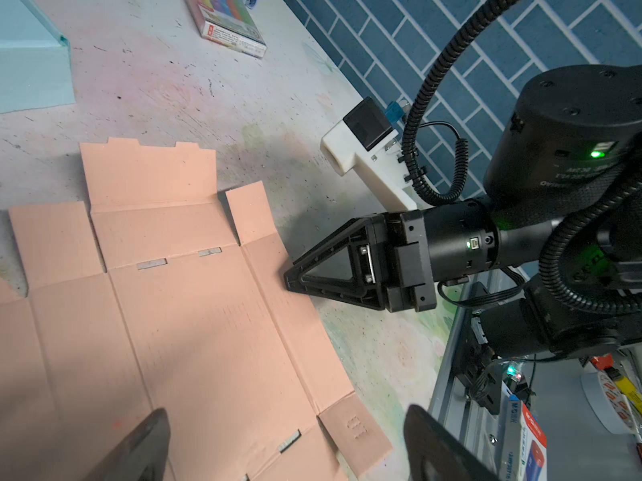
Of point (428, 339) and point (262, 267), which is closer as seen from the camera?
point (262, 267)

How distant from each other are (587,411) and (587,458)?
0.354 ft

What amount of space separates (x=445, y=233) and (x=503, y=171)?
0.048 meters

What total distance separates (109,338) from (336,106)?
1.620ft

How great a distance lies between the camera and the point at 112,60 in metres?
0.250

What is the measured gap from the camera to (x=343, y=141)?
0.701 feet

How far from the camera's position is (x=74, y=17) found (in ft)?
0.815

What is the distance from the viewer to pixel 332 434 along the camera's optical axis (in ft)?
0.644

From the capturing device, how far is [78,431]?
0.116 meters

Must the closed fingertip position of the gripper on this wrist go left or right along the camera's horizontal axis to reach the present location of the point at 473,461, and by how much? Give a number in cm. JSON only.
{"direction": "right", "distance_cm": 5.2}

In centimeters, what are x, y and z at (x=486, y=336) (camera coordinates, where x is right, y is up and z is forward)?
(21.6, -12.2, 38.4)

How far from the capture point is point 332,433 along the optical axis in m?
0.197

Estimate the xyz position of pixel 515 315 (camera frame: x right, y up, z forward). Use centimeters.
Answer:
(23.5, -8.8, 36.0)

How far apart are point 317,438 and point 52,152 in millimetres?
277

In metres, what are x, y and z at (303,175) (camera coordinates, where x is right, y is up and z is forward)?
(-0.026, 0.074, 0.348)

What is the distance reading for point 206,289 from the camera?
0.196 meters

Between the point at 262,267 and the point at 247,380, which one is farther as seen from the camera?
the point at 262,267

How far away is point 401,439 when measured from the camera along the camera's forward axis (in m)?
0.242

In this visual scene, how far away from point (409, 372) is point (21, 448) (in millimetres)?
303

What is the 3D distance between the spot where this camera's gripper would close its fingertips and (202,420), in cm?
10.0

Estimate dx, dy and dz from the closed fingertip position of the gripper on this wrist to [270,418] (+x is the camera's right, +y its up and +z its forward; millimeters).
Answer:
(-22, -59, 90)

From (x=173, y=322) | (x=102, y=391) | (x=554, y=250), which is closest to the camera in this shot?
(x=102, y=391)

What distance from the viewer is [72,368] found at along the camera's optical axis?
12.6 centimetres

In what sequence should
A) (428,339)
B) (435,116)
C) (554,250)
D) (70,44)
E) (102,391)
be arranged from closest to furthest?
(102,391) < (554,250) < (70,44) < (428,339) < (435,116)

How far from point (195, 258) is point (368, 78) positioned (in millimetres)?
625

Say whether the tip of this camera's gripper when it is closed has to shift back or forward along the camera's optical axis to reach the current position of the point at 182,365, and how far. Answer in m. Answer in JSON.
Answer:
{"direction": "forward", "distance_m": 0.072}
